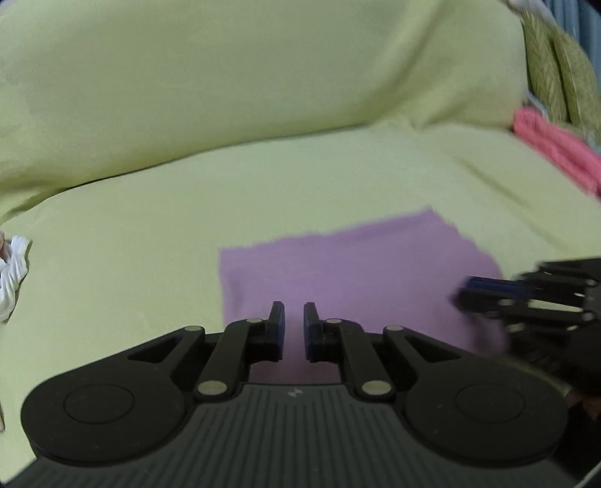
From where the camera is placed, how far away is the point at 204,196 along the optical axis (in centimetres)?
40.8

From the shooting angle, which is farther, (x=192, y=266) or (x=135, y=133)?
(x=135, y=133)

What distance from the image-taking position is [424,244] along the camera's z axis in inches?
11.92

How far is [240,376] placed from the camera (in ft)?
0.22

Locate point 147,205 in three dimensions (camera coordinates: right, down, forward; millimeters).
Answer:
(-229, -55, 402)

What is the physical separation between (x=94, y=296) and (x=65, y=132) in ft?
1.10

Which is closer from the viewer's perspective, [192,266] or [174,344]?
[174,344]

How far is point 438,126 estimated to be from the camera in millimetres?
608

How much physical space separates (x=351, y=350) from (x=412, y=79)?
0.67 m

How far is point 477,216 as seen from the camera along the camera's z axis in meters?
0.37

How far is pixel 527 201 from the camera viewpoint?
0.41 meters

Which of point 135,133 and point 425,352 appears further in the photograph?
point 135,133

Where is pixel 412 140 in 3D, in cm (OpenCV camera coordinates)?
(27.0, -22.2, 55.6)

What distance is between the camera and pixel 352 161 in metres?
0.48

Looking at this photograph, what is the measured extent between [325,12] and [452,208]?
407mm

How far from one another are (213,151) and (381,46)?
1.347ft

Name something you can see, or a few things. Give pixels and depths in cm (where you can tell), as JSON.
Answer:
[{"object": "pink garment", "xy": [556, 150]}, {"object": "white garment", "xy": [13, 270]}, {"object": "purple cloth", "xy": [357, 270]}, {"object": "green-covered sofa seat", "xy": [132, 244], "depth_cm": 33.6}]

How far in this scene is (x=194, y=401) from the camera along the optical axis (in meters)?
0.06
